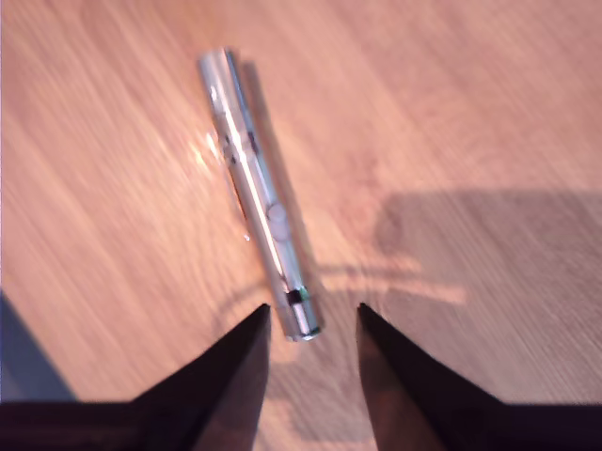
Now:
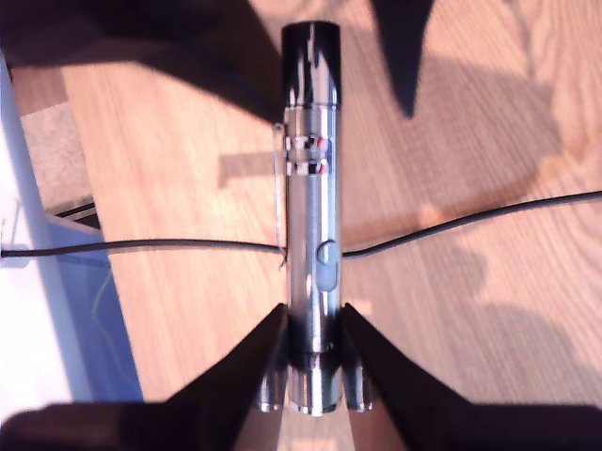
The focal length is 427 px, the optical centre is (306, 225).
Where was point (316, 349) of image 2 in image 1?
moved
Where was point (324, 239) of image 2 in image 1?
moved
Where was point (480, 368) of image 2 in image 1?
[389, 29]
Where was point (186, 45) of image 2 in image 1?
moved
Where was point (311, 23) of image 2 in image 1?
moved
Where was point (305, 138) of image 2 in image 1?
moved
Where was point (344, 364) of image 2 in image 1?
on the gripper
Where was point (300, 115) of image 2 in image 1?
moved
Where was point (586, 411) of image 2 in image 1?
on the gripper
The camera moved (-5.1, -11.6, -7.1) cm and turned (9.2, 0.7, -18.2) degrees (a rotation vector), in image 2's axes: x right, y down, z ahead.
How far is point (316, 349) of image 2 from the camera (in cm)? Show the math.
Match in image 1: it moved, so can't triangulate
Depth by eye ≈ 11.6 cm
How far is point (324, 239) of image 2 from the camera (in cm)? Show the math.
Match in image 1: it moved, so can't triangulate
Depth by eye ≈ 11.5 cm
